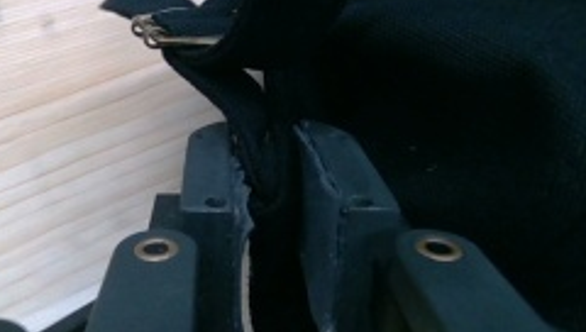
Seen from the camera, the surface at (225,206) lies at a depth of 8.1 centimeters.
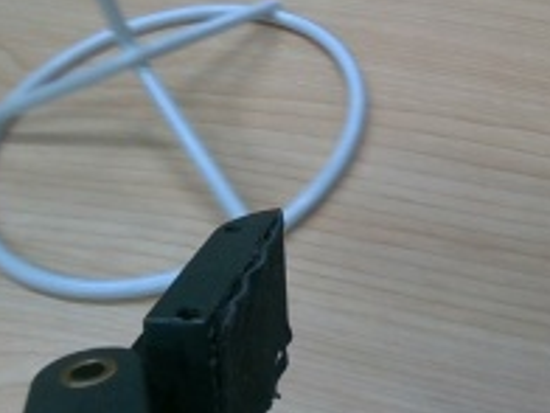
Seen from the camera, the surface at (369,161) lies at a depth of 19.2 centimeters.
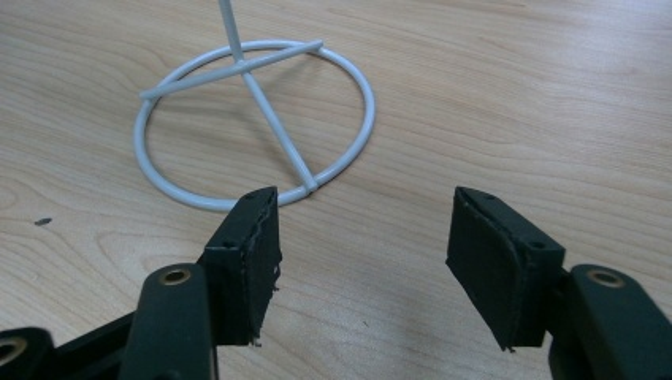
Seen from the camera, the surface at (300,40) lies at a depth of 24.3 centimeters.
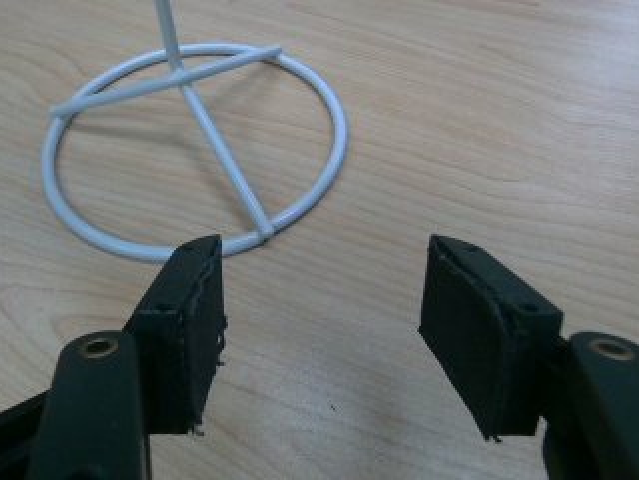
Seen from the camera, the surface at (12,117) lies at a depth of 20.0 centimeters.
